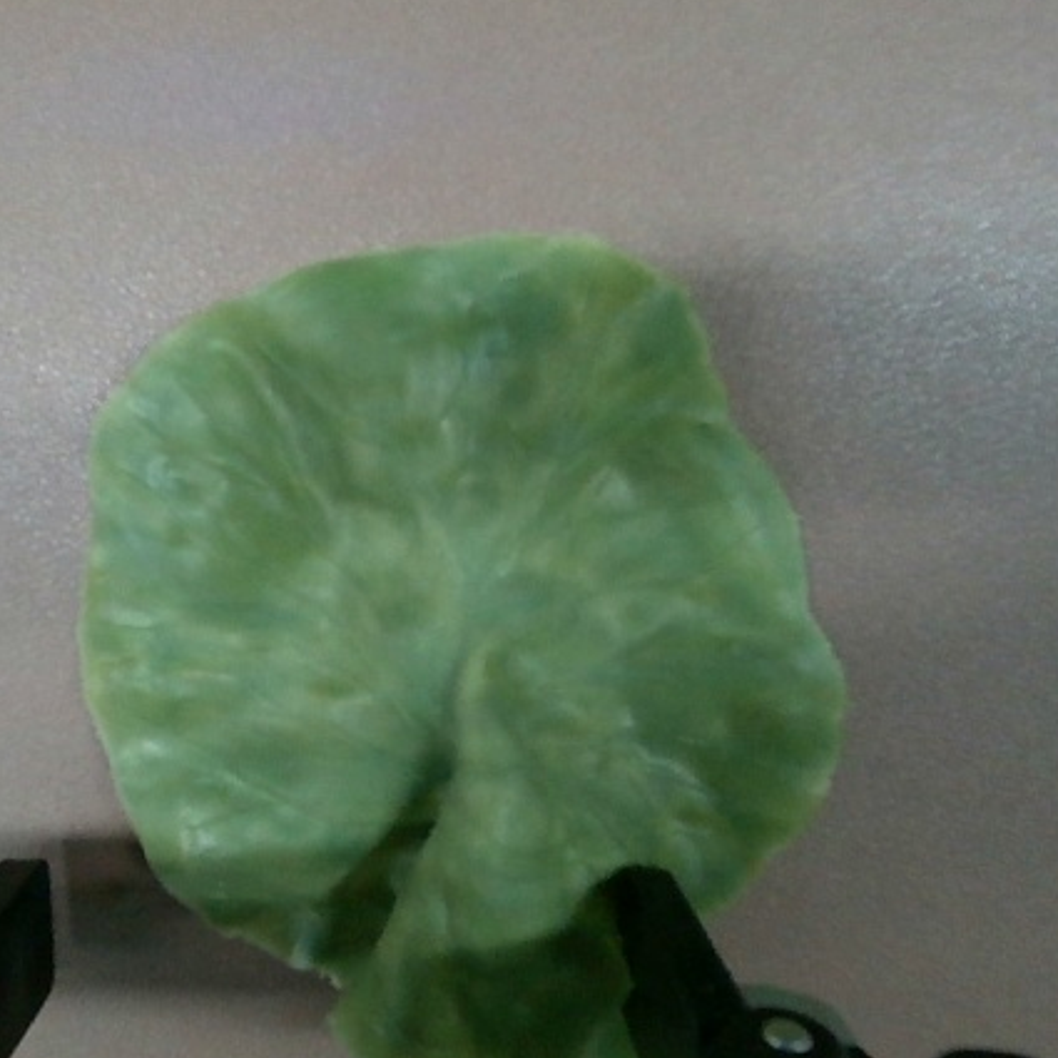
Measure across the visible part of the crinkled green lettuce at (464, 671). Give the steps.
Real span ≈ 11.0 cm
Edge pixels: (281, 282), (620, 1002)
Span in the image = sqrt((620 - 281)^2 + (1002 - 282)^2) = 796 px
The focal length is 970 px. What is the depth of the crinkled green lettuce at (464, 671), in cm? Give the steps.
Depth = focal length * real span / span in the image = 970 * 11.0 / 796 = 13.4 cm
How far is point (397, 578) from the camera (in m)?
0.136
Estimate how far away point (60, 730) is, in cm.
14.3
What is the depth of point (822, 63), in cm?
12.5
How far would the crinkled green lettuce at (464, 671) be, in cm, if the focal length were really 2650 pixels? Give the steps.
Depth = focal length * real span / span in the image = 2650 * 11.0 / 796 = 36.6 cm
